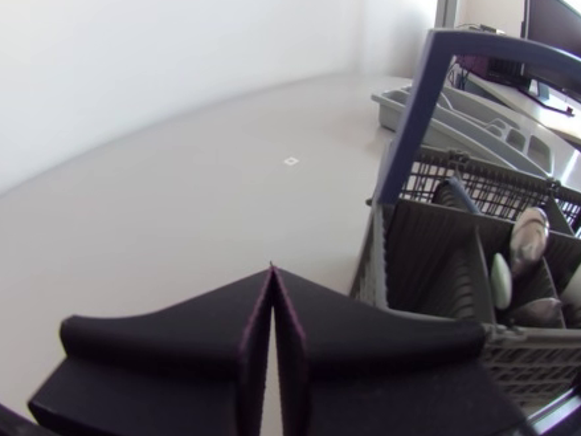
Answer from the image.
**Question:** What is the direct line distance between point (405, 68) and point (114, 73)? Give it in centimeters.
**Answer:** approximately 117.3 centimeters

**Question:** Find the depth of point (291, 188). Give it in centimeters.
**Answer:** approximately 36.0 centimeters

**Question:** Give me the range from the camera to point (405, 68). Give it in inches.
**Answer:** approximately 44.8 inches

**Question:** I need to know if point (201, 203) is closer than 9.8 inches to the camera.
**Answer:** nope

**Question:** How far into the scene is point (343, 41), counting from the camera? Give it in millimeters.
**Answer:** approximately 776 millimeters

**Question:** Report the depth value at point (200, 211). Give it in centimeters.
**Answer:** approximately 32.1 centimeters

